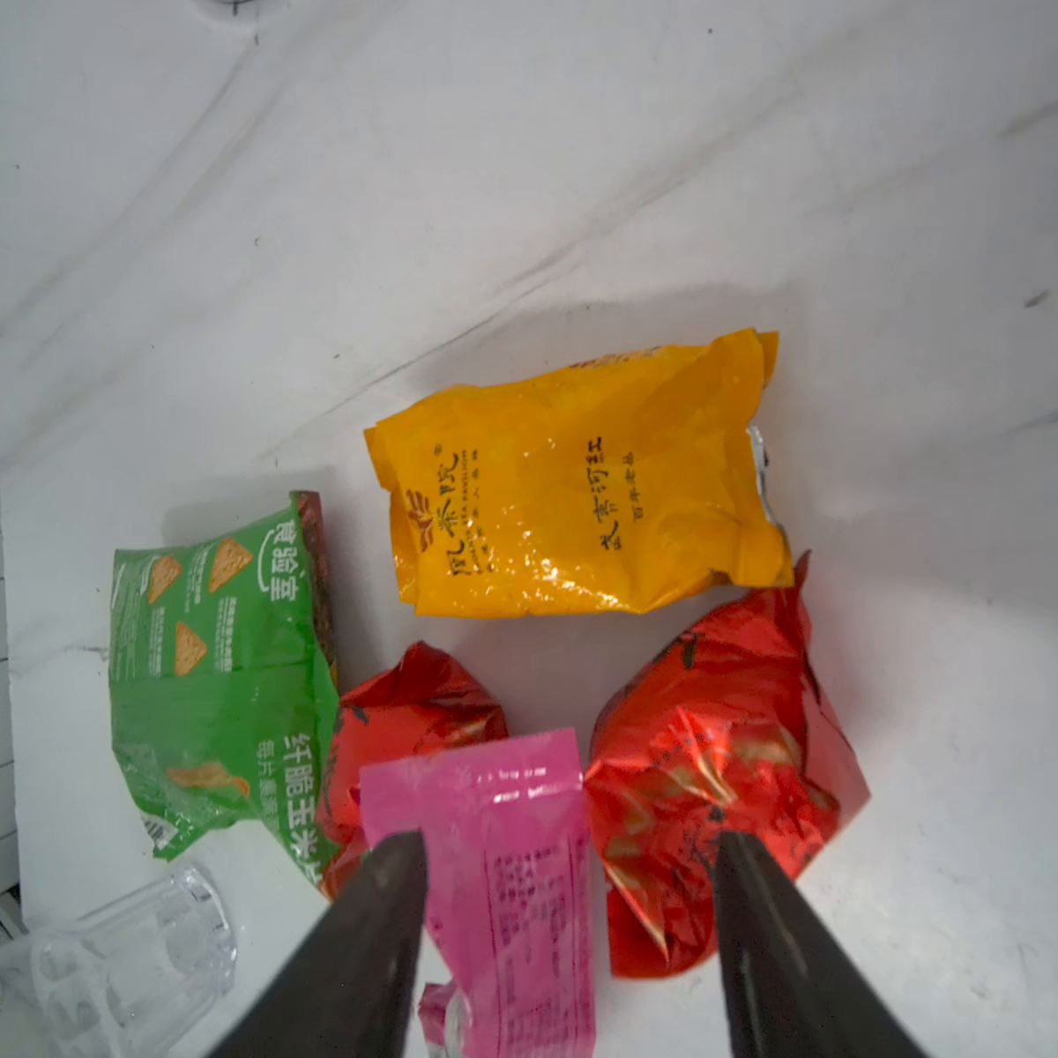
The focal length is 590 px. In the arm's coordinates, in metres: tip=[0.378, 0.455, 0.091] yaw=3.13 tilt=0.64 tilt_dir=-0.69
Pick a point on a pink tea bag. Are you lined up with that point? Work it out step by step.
Pink tea bag: at (495, 806)
Where the gripper would land if it went straight down: (644, 793)
Error right in the image ≈ -0.028 m
Error up in the image ≈ -0.005 m
Image right, in the arm's axes = (cos(yaw), sin(yaw)) = (cos(3.13), sin(3.13)) = (-1.000, 0.012)
Image up, in the arm's axes = (-sin(yaw), cos(yaw)) = (-0.012, -1.000)
Move = error right * image right + error up * image up = -0.028 * (-1.000, 0.012) + (-0.005) * (-0.012, -1.000) = (0.028, 0.005) m
New position = tip + move = (0.378, 0.455) + (0.028, 0.005) = (0.406, 0.460) m
Distance to move = sqrt(0.028^2 + 0.005^2) = 0.028 m
Lined up (within 0.02 m)? 0.028 >= 0.02, so no
